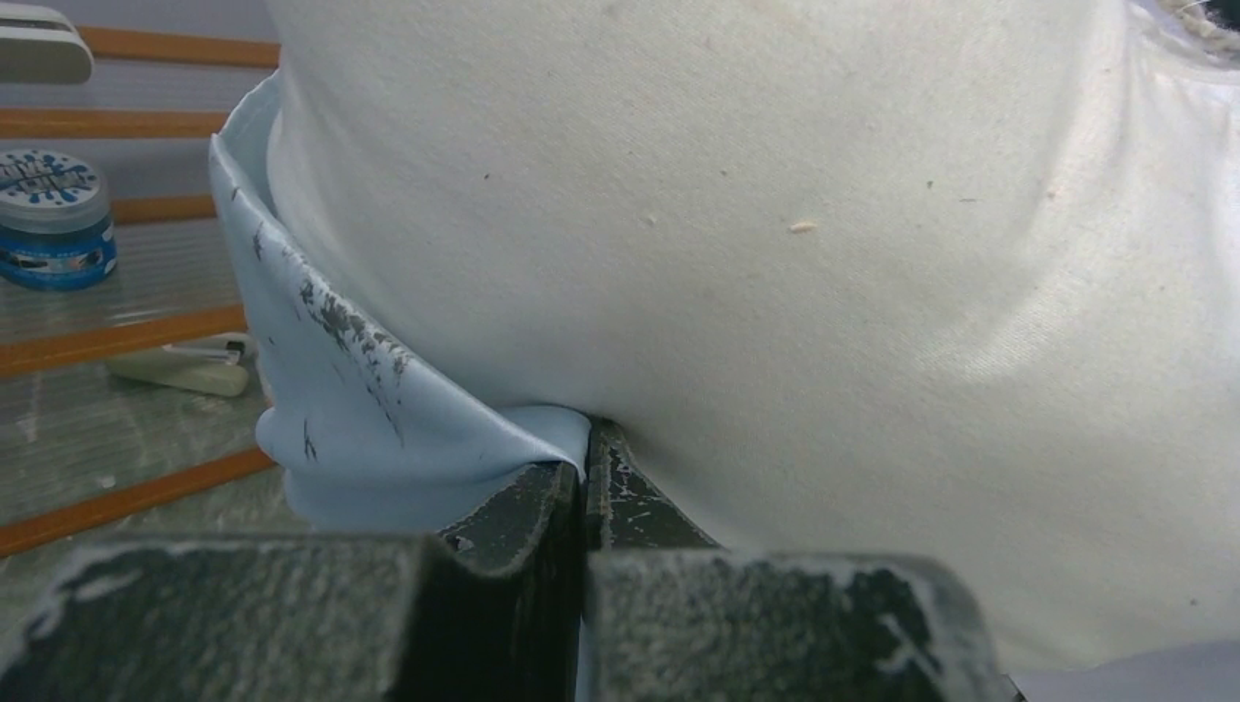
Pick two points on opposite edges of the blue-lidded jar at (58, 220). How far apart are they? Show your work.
Physical size ≈ 8.8 cm
Opposite edges: (58, 152), (58, 288)
Size in pixels = 288 - 152 = 136 px
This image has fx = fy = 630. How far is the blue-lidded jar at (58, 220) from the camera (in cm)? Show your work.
Depth = focal length * physical size / size in pixels = 630 * 8.8 / 136 = 40.8 cm
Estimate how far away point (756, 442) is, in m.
0.124
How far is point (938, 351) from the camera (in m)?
0.118
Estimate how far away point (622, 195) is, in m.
0.113
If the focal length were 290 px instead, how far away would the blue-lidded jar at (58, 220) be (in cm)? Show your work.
Depth = focal length * physical size / size in pixels = 290 * 8.8 / 136 = 18.8 cm
